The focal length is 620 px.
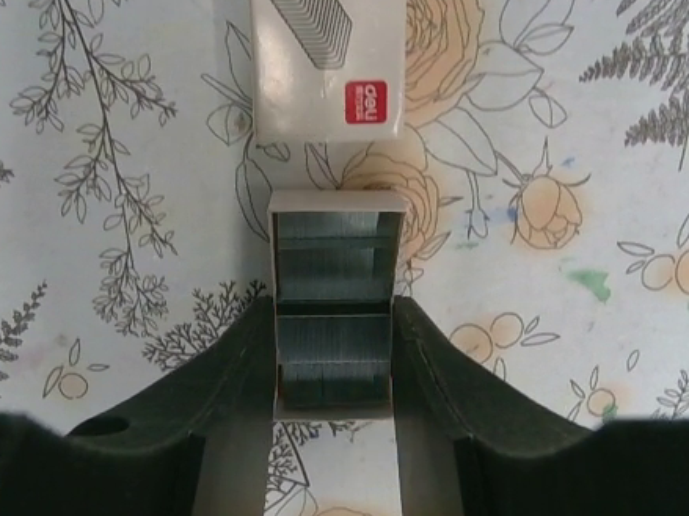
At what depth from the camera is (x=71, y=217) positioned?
0.142 metres

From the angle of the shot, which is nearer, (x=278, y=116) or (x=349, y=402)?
(x=278, y=116)

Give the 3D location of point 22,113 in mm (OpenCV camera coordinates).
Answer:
(-71, -32, 134)

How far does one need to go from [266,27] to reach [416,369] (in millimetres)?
69

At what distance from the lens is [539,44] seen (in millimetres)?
136

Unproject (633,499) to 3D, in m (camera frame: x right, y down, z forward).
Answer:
(0.015, 0.012, 0.032)

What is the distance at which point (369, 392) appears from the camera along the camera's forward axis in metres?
0.146

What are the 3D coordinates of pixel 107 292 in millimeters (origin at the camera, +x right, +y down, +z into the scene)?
(-57, 8, 149)

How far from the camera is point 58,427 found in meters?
0.161

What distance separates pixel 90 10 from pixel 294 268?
7.0 centimetres

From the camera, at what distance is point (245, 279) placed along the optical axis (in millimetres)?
151

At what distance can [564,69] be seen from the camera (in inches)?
5.46

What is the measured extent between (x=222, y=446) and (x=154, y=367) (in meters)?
0.090

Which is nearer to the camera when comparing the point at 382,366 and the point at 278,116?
the point at 278,116

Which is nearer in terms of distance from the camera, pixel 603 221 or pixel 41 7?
pixel 41 7

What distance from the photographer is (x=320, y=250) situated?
0.134 meters

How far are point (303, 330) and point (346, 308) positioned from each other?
0.011 m

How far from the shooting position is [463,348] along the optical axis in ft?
0.529

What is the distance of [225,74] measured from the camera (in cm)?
13.4

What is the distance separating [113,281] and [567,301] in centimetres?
11.3
